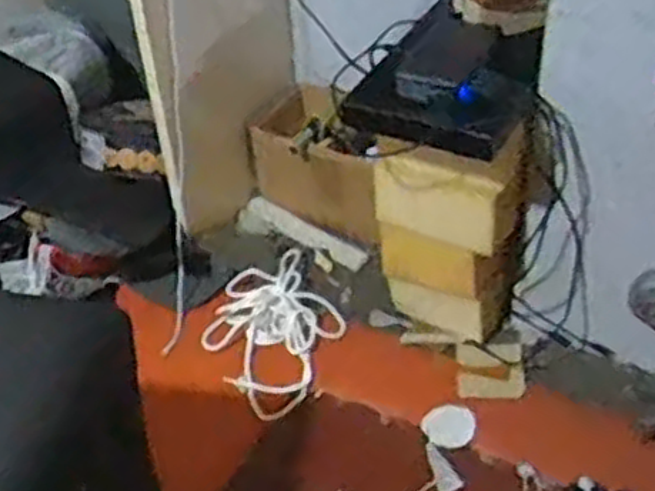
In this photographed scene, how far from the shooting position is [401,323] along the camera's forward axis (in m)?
1.258

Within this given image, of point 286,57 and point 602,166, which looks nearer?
point 602,166

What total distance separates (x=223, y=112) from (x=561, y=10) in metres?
0.536

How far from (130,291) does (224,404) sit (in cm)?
20.2

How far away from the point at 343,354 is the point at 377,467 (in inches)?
6.47

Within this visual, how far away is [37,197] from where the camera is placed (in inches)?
52.65

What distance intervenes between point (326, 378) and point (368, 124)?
0.325 metres

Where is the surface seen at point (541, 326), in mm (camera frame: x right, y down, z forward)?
(277, 106, 1231)

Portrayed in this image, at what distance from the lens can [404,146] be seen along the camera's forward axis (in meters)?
1.048

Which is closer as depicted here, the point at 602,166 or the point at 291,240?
the point at 602,166

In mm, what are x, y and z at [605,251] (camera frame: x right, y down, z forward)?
(325, 9, 1120)

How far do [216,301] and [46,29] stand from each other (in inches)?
21.31

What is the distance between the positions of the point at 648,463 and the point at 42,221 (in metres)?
0.795

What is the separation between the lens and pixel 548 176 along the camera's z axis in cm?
105.6

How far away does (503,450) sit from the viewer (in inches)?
42.82

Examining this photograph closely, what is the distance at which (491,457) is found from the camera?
1084 millimetres

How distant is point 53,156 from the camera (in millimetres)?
1357

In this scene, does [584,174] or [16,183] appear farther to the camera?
[16,183]

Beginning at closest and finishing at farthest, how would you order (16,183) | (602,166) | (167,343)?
1. (602,166)
2. (167,343)
3. (16,183)

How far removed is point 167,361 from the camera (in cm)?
117.7

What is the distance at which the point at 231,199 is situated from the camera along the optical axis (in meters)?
1.366

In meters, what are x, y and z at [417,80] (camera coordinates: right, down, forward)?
(0.094, -0.173, 1.003)

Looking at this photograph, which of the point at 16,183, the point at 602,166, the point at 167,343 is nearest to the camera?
the point at 602,166
